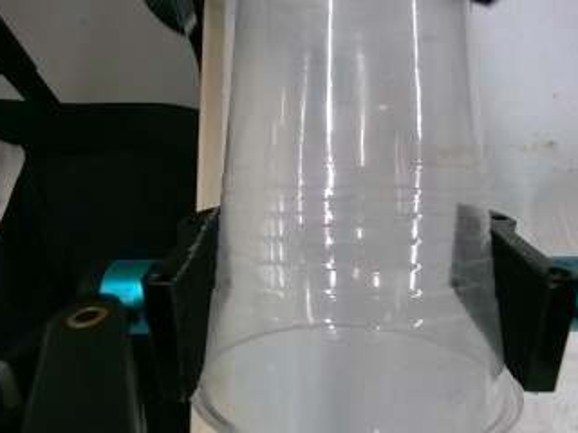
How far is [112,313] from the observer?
0.210 ft

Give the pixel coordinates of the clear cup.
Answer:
(351, 224)

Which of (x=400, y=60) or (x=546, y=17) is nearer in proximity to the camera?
(x=400, y=60)

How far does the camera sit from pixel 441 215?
0.263 ft

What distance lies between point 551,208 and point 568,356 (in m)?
0.08

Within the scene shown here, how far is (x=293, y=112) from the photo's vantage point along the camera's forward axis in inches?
3.27

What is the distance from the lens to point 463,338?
0.08 meters

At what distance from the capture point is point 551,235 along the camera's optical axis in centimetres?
20.2

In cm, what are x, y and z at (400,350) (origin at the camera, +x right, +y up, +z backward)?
(2.2, -2.7, -7.7)

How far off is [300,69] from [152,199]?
312 millimetres

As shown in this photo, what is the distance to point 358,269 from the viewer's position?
0.08 meters

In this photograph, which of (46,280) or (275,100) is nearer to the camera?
(275,100)

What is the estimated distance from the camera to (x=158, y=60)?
1.14 metres

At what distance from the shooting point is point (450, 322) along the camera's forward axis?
78 mm

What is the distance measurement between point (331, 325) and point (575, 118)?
0.26 meters

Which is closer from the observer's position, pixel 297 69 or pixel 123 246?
pixel 297 69

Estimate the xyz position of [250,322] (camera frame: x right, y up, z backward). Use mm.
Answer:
(-8, -22, -83)

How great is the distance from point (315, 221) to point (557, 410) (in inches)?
7.68
